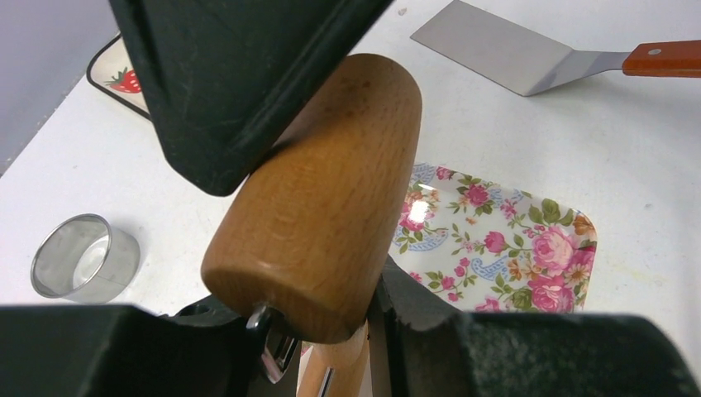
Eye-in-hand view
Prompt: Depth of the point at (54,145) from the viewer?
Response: roughly 405 mm

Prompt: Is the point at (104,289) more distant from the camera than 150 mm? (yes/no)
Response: yes

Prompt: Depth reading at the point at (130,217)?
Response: roughly 333 mm

